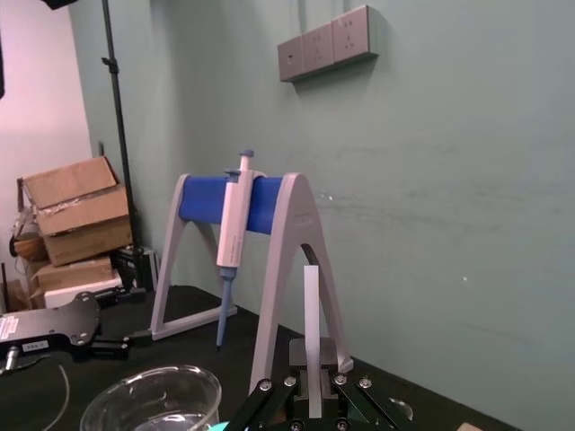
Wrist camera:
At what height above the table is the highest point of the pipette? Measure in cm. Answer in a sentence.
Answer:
Its top is 27.2 cm up.
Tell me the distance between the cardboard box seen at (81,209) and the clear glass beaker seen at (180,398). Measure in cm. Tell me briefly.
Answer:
Just about 158.4 cm.
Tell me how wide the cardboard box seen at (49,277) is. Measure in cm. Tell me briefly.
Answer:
Somewhere near 10.2 cm.
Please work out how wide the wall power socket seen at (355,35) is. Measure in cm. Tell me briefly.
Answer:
Probably around 9.2 cm.
